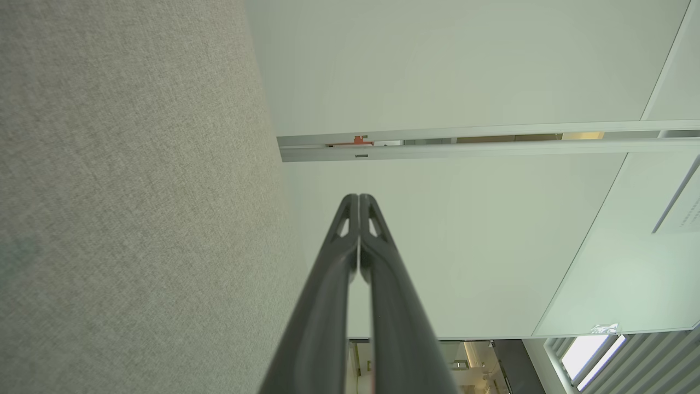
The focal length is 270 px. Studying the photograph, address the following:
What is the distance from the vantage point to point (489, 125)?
694mm

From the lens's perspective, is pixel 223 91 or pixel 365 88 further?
pixel 365 88

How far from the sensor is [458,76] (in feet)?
2.098

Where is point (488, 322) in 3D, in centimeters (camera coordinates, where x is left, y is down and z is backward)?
(-55.2, 53.1, -104.6)

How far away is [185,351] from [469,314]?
3.588ft

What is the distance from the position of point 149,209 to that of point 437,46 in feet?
2.122

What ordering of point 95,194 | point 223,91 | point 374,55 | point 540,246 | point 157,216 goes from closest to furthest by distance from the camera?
point 95,194 < point 157,216 < point 223,91 < point 374,55 < point 540,246

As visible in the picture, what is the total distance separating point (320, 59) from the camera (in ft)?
2.098

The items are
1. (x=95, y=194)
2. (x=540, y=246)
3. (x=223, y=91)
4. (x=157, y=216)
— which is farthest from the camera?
(x=540, y=246)

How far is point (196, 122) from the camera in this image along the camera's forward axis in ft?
0.719

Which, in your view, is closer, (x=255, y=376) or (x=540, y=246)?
(x=255, y=376)

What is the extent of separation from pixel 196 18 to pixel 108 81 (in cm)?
11.5

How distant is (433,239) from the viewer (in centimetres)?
89.6

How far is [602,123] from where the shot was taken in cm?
66.1

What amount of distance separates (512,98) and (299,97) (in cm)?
53.4

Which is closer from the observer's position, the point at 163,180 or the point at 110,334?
the point at 110,334

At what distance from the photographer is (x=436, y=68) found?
0.634 metres

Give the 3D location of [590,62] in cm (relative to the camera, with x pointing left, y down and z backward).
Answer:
(-56.3, -29.4, -59.8)

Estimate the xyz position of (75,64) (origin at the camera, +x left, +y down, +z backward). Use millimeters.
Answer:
(140, -63, -128)

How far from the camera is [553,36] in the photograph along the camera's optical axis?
0.579m

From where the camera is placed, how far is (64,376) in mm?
122

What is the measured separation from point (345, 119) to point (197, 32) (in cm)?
50.3

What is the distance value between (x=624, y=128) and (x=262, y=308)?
933 mm
